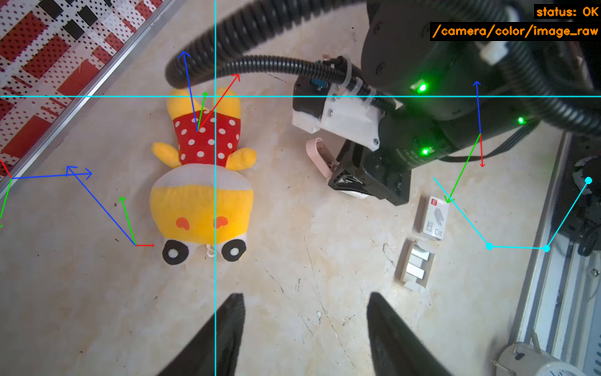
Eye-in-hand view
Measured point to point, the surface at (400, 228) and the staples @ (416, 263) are 0.050 m apart.
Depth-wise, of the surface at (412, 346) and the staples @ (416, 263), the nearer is the surface at (412, 346).
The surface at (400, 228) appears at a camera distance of 0.320 m.
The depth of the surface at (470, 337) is 0.291 m.
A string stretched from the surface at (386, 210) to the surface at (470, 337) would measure 0.194 m.
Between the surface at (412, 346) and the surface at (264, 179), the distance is 0.284 m.
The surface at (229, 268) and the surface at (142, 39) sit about 0.411 m from each other.
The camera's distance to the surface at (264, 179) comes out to 0.327 m.
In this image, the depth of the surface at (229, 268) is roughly 0.297 m.
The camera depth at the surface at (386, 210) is 0.325 m.
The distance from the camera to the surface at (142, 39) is 0.382 m.
